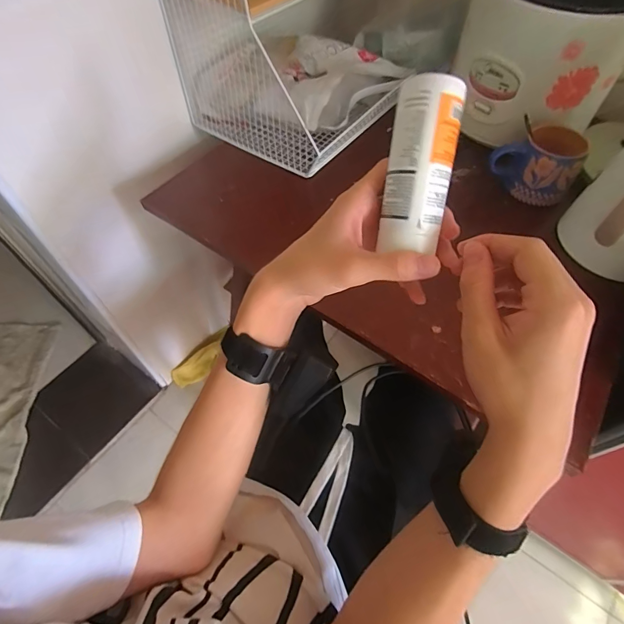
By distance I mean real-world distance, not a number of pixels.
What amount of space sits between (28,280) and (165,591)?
1.374 metres

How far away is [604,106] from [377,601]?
0.836m

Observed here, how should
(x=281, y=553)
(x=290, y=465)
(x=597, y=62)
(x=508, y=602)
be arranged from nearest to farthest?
(x=281, y=553)
(x=290, y=465)
(x=597, y=62)
(x=508, y=602)

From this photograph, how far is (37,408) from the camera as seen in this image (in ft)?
3.438

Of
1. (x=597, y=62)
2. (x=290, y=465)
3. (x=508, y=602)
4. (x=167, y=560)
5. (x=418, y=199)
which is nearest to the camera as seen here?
(x=418, y=199)

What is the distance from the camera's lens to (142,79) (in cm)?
61.4

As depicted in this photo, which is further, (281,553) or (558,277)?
(281,553)

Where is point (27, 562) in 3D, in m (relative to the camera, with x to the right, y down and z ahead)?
(-0.183, 0.161, 0.246)

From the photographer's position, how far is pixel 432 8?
68.6cm

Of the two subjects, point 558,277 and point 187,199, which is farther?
point 187,199

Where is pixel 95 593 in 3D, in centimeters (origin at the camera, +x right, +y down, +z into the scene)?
(-15.9, 20.7, 28.0)

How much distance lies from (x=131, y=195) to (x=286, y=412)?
0.532 metres

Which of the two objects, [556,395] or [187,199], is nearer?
[556,395]

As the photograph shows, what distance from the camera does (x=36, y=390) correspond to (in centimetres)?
107.9

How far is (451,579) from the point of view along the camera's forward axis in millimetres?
262

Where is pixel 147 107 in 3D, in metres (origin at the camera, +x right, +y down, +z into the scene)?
(-0.275, -0.343, 0.640)

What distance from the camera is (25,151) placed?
0.554 meters

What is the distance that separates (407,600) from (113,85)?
0.726 m

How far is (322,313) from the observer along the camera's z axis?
489mm

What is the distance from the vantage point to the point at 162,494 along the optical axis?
0.338 m

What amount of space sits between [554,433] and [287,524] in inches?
10.82

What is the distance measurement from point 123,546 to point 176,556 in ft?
0.189

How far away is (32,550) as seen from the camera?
0.249 metres
